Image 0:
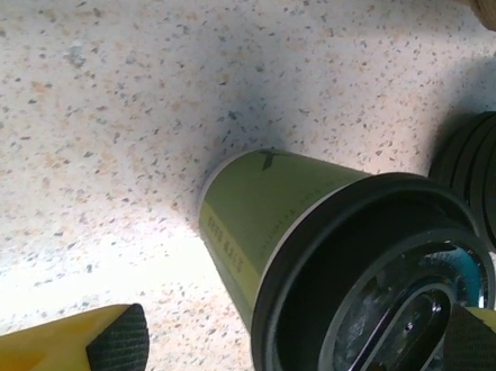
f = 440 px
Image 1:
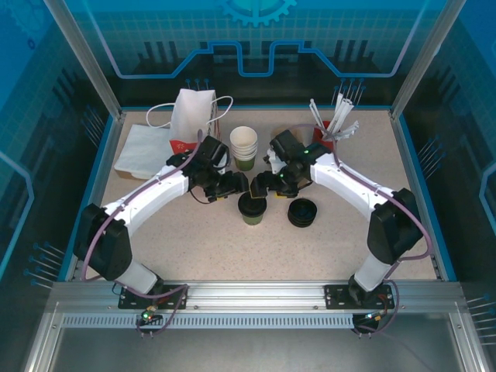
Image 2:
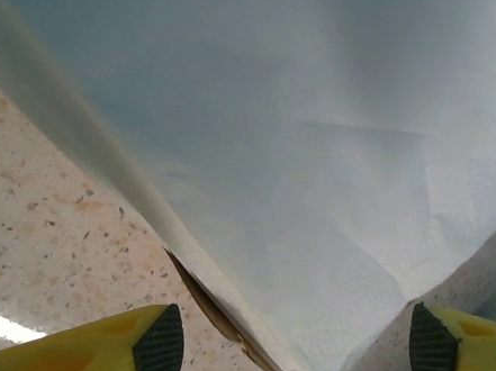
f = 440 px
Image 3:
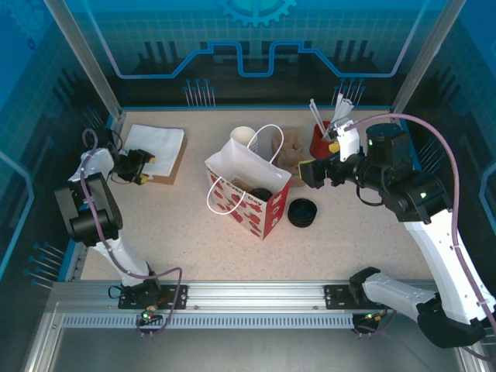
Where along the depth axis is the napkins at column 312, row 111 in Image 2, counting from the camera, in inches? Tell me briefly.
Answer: Close to 3.6 inches.
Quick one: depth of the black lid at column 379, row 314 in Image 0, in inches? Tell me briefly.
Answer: Maybe 4.7 inches.
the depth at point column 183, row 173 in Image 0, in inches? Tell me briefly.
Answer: Maybe 8.4 inches.
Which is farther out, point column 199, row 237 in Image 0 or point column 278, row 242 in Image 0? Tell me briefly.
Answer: It's point column 199, row 237 in Image 0.
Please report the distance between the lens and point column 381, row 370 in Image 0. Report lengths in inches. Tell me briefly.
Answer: Depth: 5.1 inches.
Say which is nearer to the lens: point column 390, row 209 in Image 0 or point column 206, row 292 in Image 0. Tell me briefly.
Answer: Point column 390, row 209 in Image 0 is closer.
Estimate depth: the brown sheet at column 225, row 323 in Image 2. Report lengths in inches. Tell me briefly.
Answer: Close to 4.6 inches.
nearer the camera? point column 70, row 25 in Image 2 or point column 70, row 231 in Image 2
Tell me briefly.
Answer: point column 70, row 25 in Image 2
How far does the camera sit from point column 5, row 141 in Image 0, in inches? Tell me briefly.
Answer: Close to 7.1 inches.
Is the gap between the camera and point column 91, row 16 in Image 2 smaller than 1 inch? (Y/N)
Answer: N
